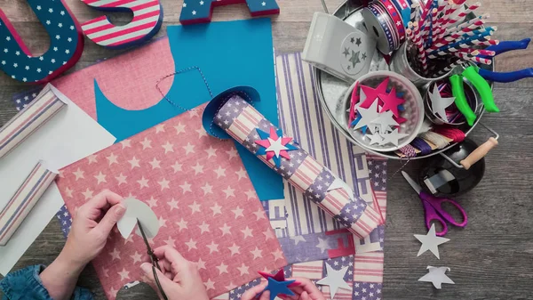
the pliers with green handles at pixel 478,85 camera depth ... 76.8 cm
Euclidean distance point 503,31 to the foam star cutout at pixel 274,145 ... 43.6 cm
the blue construction paper at pixel 220,75 camera depth ... 95.4 cm
the scissors with pink handles at pixel 437,208 camera distance ... 94.3 cm
the star and stripe wrapped tube at pixel 295,166 z distance from camera ... 89.3 cm
the foam star cutout at pixel 274,145 depth value ... 89.3 cm
